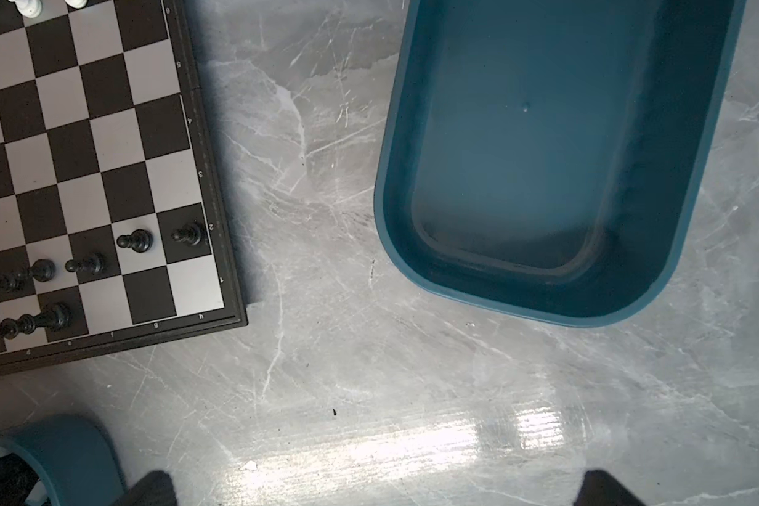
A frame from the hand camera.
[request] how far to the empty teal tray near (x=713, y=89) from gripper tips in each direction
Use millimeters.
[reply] 174 right, then 63 up, then 159 forward
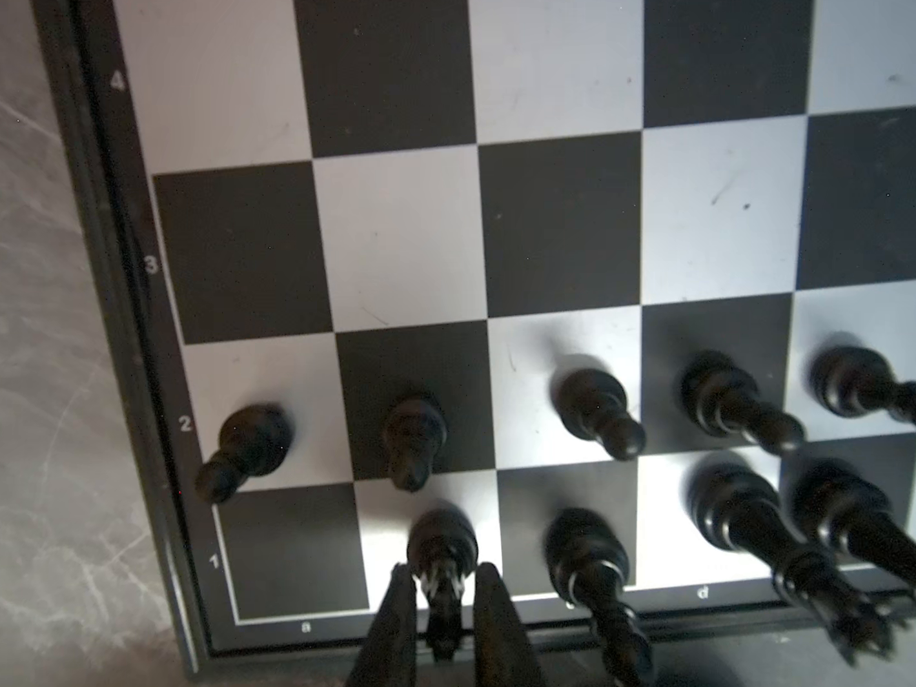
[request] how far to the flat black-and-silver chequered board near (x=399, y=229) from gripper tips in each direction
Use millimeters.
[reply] 9 left, then 65 up, then 36 forward
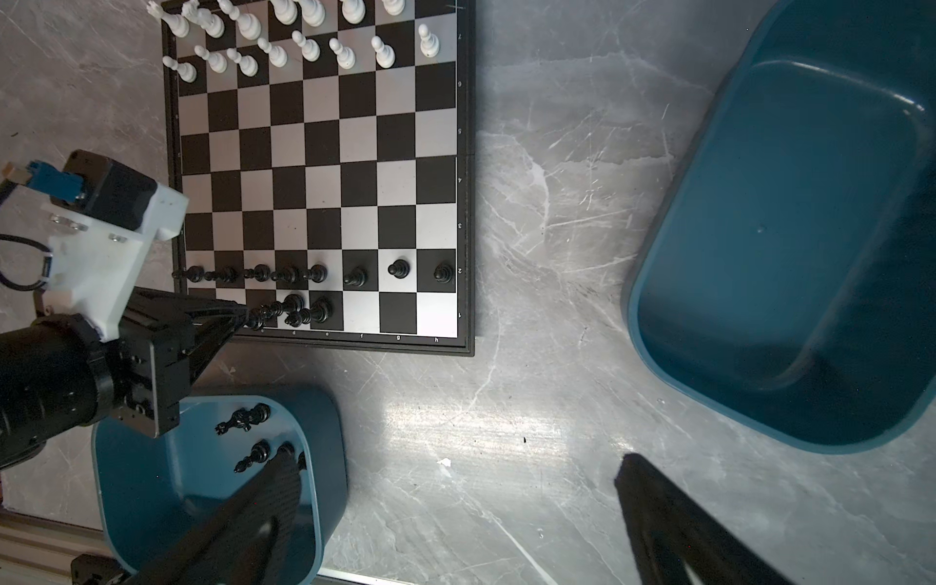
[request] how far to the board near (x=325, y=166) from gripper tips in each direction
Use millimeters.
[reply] 116 left, then 41 up, then 252 forward
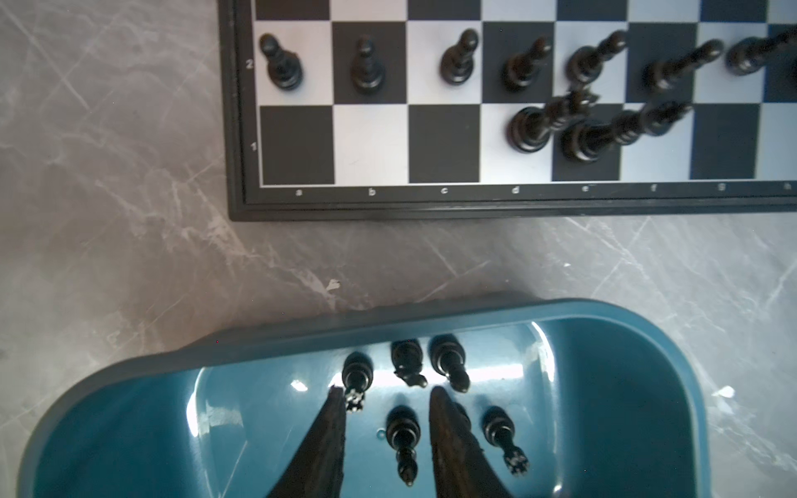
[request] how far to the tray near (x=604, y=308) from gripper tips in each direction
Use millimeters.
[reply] 76 right, then 25 up, then 15 forward
